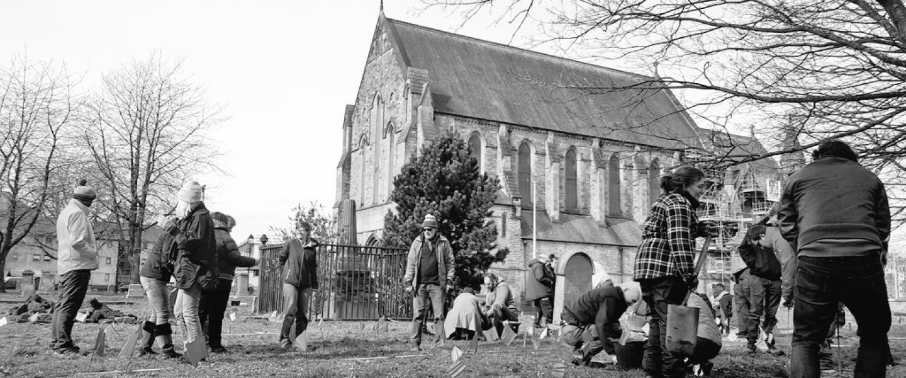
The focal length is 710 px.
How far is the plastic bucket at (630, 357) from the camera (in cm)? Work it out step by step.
Endpoints: (615, 354), (643, 354)
Actual size ≈ 25.8 cm
Size in the image = 643 − 615 = 28 px
Distance = focal length × actual size / size in the image = 710 × 25.8 / 28 = 654.2 cm
